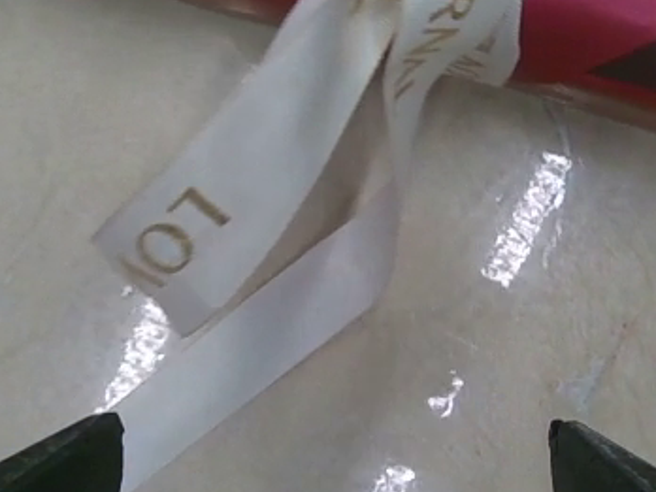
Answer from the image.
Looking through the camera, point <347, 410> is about 0.234 m away.
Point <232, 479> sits 0.235 m from the camera.
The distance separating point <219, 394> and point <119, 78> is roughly 0.101 m.
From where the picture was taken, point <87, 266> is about 0.231 m away.
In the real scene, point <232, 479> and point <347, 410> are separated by 0.044 m, point to point.
